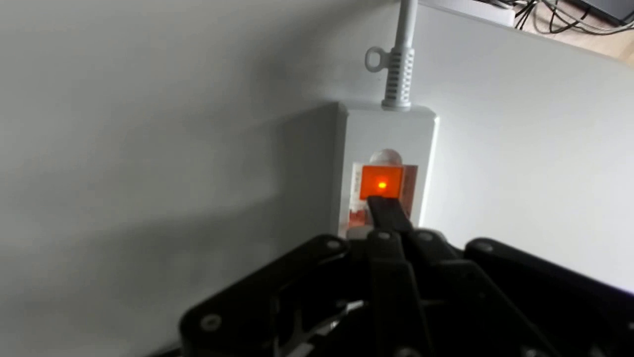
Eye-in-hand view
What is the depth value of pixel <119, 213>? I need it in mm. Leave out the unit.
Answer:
240
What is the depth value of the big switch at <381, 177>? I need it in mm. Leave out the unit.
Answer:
190
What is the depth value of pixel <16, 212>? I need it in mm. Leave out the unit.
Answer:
240
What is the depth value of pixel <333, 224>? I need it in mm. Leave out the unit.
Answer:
205
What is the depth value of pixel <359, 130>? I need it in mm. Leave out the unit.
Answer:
183
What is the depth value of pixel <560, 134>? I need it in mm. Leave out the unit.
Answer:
221
